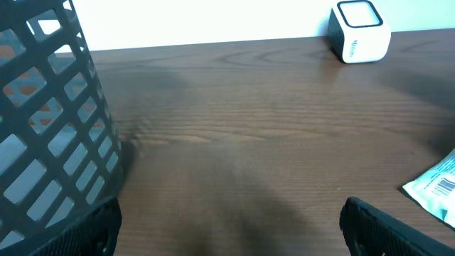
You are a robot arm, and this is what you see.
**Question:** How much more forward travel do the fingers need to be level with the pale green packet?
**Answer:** The pale green packet is 0.109 m ahead.

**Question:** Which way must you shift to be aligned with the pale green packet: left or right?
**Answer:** Hmm, right.

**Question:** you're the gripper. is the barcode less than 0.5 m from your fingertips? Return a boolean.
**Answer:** true

